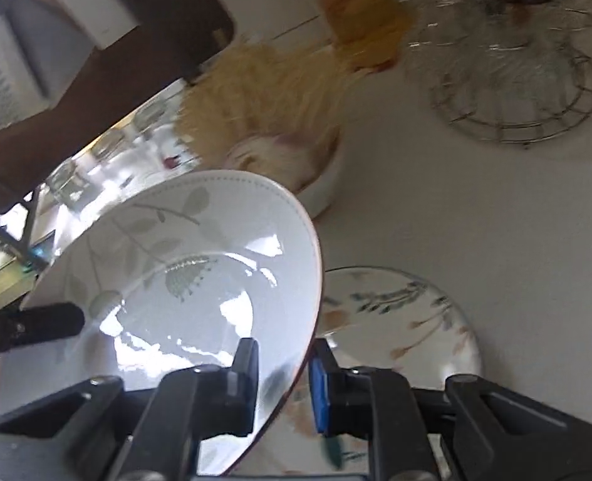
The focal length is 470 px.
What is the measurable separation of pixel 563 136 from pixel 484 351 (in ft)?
0.650

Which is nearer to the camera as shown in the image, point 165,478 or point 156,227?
point 165,478

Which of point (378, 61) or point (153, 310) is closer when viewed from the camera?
point (153, 310)

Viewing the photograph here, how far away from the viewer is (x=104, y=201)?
0.555 metres

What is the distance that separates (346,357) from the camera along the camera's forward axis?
1.015 ft

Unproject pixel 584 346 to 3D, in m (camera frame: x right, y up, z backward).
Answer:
(0.182, -0.067, -0.246)

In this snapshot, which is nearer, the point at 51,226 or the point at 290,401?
the point at 290,401

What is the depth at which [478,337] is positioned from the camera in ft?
0.935

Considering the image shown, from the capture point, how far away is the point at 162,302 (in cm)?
20.7

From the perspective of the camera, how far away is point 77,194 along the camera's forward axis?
544mm

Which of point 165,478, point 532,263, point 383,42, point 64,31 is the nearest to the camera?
point 165,478

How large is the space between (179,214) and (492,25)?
0.257m

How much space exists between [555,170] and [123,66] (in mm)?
434

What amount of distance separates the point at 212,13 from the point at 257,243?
1.191 ft

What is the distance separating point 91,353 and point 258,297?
0.296 feet

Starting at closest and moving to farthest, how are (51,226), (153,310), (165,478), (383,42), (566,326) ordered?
1. (165,478)
2. (153,310)
3. (566,326)
4. (383,42)
5. (51,226)

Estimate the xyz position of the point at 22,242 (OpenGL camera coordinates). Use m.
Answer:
(-0.328, -0.002, -0.489)

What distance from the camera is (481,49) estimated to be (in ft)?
1.006

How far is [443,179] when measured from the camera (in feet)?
1.213

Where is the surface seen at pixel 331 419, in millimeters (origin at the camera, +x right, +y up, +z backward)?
(8, -38, -94)

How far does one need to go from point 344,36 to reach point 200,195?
358 millimetres

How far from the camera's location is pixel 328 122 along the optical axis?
0.356 metres

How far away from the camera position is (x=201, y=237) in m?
0.210
